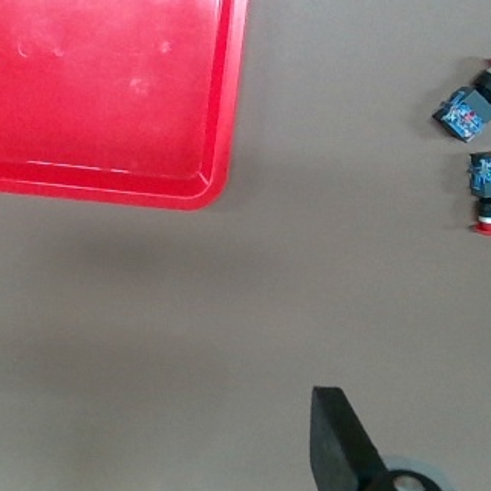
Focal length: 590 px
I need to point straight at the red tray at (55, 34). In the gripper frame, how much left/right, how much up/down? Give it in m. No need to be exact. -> Left 0.10m and up 0.16m.
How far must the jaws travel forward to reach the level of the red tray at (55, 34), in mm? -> Approximately 392mm.
